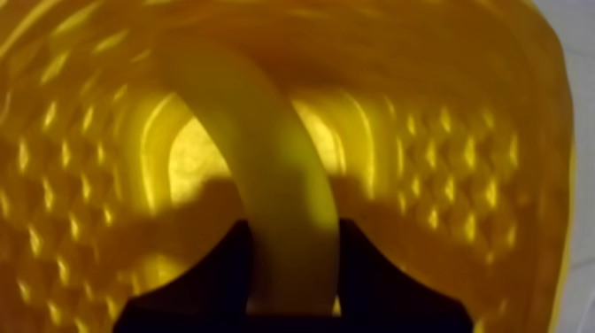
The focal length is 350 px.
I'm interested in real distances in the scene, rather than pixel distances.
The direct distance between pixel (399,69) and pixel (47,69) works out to 0.131m.
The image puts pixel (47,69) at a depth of 0.080m.
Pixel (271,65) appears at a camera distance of 0.149m.
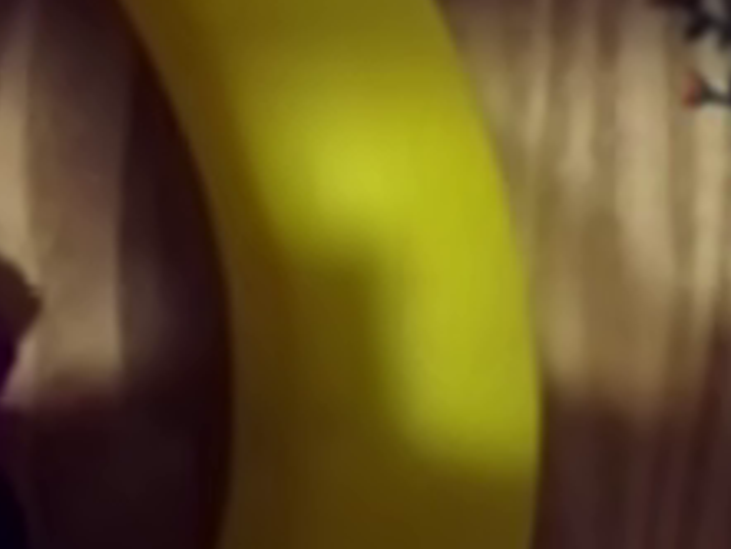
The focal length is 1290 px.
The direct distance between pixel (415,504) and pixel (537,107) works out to 0.055m.
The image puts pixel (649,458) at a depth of 0.158m.
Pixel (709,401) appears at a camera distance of 0.158m.
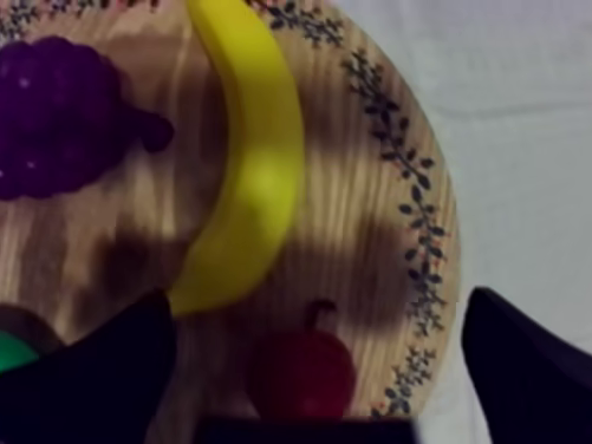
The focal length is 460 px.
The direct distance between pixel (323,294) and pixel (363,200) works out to 0.049m.
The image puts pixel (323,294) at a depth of 0.216m.
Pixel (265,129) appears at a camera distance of 0.174m.
